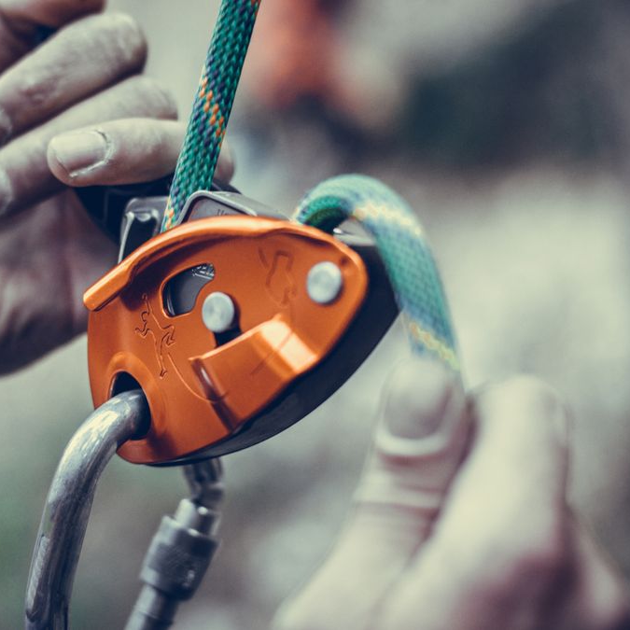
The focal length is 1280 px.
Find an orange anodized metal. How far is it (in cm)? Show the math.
Location: (190, 350)
Endpoints: (94, 403), (347, 246)
Size in pixels = sqrt((347 - 94)^2 + (403 - 246)^2) = 298 px
Actual size: about 8.7 cm
Distance from the camera = focal length * actual size / size in pixels = 1280 * 8.7 / 298 = 37.4 cm
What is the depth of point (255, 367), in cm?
36.0
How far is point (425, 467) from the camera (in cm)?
32.6
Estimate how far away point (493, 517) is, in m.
0.31
